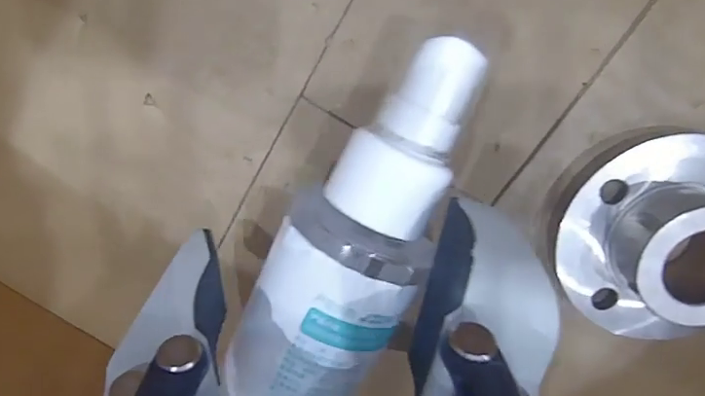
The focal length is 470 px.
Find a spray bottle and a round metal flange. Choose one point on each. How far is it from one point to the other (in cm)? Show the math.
Spray bottle: at (351, 256), depth ~ 9.9 cm
Round metal flange: at (667, 241), depth ~ 10.0 cm
Offset in the image plane ~ 7.0 cm
Depth offset = 10.0 - 9.9 = 0.1 cm
Total distance = sqrt(offset in the image plane**2 + depth offset**2) = sqrt(7.0**2 + 0.1**2) = 7.0 cm
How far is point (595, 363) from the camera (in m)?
0.136
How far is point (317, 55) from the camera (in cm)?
11.9
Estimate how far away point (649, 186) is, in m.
0.109
